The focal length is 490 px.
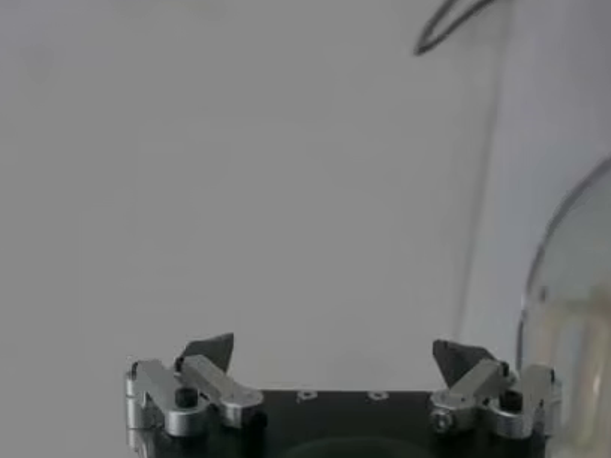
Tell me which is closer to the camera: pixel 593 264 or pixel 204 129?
pixel 593 264

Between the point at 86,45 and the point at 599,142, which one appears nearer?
the point at 599,142

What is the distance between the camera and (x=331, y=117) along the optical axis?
1.720 feet

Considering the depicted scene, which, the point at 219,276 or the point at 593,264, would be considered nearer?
the point at 593,264

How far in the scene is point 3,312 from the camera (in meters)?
0.528

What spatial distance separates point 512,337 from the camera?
45.1 cm

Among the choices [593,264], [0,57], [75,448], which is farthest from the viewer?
[75,448]

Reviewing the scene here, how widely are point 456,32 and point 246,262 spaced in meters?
0.334

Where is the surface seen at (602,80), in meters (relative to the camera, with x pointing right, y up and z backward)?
(0.219, 0.109, -0.358)

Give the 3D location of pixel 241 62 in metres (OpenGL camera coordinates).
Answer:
(-0.066, 0.172, -0.508)

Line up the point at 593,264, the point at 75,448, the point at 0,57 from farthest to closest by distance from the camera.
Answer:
1. the point at 75,448
2. the point at 0,57
3. the point at 593,264

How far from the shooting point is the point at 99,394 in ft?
1.805

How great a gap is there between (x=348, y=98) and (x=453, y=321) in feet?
0.913

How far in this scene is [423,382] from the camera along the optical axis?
1.885 ft

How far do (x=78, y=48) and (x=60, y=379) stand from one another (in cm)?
35.4

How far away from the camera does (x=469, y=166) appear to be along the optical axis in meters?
0.542

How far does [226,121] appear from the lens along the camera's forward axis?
20.35 inches

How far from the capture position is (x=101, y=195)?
51.8 centimetres

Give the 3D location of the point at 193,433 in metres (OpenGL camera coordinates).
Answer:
(-0.033, -0.061, -0.146)

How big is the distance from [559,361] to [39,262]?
49.5 centimetres

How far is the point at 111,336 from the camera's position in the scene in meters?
0.542

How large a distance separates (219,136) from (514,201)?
303 millimetres

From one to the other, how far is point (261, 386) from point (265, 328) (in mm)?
69
